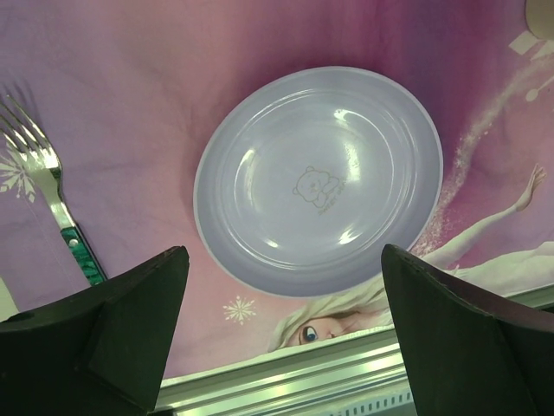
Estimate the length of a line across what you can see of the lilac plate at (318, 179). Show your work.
Actual span ≈ 19.6 cm
Edges: (218, 262), (416, 99)
Span in pixels = √((416 − 218)² + (262 − 99)²) = 256 px
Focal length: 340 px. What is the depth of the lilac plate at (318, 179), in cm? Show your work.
Depth = focal length × actual span / span in pixels = 340 × 19.6 / 256 = 26.0 cm
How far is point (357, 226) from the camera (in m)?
0.311
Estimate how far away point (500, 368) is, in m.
0.067
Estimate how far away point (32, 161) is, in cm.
23.8
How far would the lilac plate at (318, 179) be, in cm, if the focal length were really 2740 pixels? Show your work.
Depth = focal length × actual span / span in pixels = 2740 × 19.6 / 256 = 209.8 cm
